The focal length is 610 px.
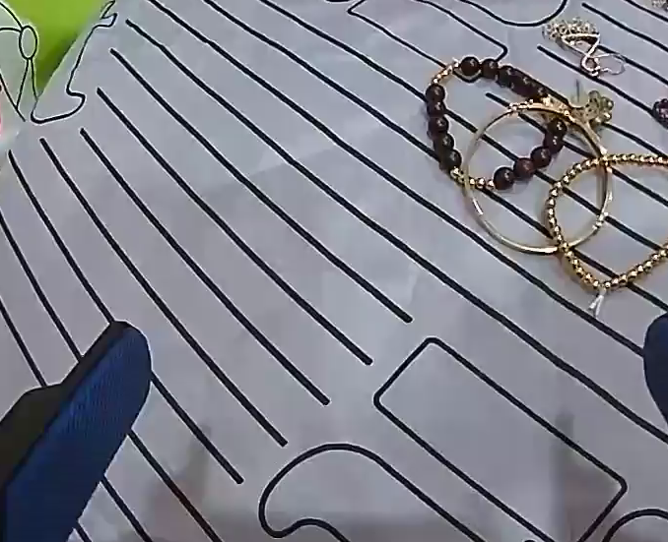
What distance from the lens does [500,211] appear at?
209 mm

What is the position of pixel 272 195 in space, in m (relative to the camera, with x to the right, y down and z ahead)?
(-0.024, -0.029, 0.230)

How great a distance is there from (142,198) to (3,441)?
17.2cm

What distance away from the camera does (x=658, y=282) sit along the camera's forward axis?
0.182m

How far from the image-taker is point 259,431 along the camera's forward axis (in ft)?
0.616

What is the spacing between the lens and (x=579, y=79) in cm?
22.9

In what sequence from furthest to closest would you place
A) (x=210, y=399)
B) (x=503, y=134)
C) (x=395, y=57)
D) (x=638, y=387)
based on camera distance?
(x=395, y=57) → (x=503, y=134) → (x=210, y=399) → (x=638, y=387)

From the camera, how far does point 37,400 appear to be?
0.297 feet

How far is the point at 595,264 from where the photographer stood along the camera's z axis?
191 millimetres

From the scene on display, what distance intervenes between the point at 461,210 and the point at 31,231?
0.181 meters

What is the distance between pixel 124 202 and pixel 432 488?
16.2 cm

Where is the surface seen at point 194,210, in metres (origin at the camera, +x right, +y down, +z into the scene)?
(-0.055, -0.022, 0.233)

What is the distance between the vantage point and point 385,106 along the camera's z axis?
0.240 m

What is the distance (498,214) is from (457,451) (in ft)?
0.279

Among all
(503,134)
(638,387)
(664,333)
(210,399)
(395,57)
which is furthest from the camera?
(395,57)

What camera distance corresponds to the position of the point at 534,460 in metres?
0.166

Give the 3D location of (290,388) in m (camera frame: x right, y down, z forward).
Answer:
(-0.014, 0.038, 0.193)

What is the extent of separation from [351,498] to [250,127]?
0.153 m

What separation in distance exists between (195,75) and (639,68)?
0.203 meters

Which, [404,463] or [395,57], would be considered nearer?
[404,463]

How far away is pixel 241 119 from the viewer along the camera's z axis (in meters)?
0.251

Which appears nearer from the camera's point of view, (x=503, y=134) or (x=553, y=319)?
(x=553, y=319)

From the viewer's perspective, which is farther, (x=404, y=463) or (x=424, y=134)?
(x=424, y=134)
